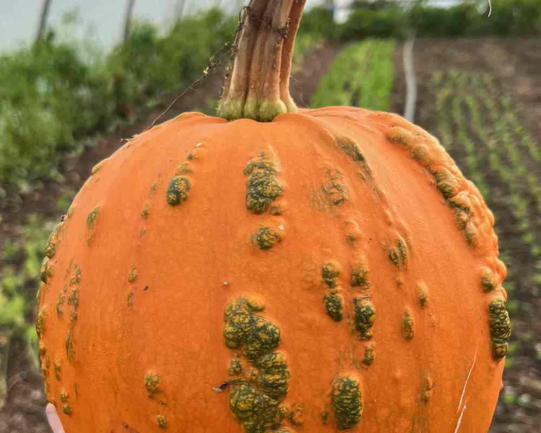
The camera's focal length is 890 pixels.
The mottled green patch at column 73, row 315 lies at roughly 450 mm from the camera.
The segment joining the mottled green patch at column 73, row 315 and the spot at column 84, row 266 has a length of 25 mm.
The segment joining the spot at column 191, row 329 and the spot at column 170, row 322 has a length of 11 mm.
